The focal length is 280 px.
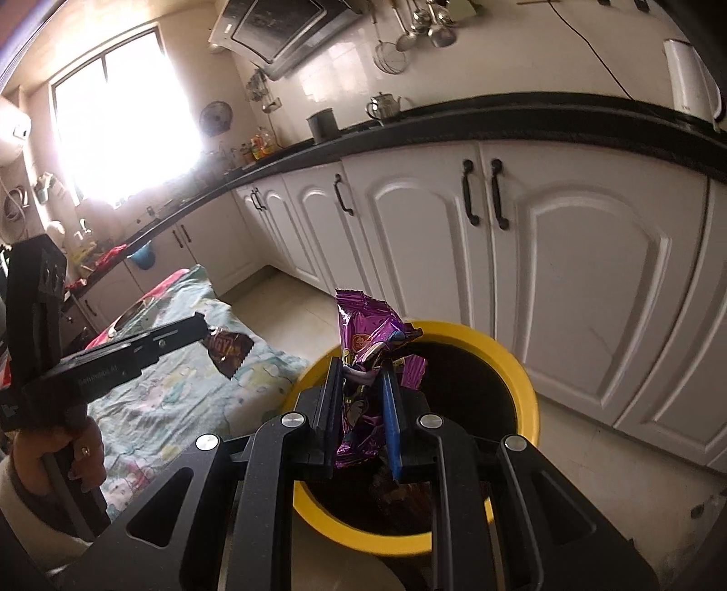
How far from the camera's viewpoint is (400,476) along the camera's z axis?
0.06m

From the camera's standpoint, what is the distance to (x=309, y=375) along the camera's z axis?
1.084ft

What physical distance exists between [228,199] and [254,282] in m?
0.61

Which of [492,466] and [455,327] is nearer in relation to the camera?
[492,466]

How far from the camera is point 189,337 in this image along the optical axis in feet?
0.54

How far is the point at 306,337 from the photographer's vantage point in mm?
1272

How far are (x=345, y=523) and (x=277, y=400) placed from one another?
15.6 centimetres

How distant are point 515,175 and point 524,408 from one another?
1.138 feet

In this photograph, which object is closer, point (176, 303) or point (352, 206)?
point (176, 303)

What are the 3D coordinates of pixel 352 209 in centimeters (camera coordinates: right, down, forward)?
(-2.4, -25.1, 76.6)

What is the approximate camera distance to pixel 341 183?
2.404 ft

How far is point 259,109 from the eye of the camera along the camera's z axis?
5.810 ft

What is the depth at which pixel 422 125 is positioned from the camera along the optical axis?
0.42m

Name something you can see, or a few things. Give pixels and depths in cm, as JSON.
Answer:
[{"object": "brown wrapper", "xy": [227, 353], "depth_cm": 17.2}]

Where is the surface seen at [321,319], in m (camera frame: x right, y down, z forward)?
(-0.194, 0.103, 1.335)

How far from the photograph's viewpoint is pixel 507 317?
0.56 meters

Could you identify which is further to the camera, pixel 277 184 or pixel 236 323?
pixel 277 184

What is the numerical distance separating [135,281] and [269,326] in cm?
94.5
